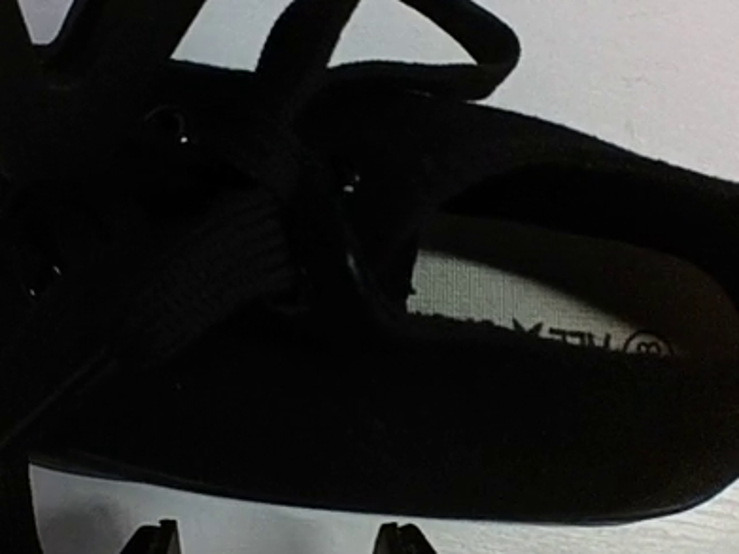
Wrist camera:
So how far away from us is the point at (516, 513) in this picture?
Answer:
~10.5 centimetres.
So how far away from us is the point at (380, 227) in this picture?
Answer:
~9.0 centimetres.
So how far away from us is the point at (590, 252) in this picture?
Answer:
~13.0 centimetres.
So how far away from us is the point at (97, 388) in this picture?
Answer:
~10.0 centimetres.
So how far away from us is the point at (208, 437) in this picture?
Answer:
~10.3 centimetres.
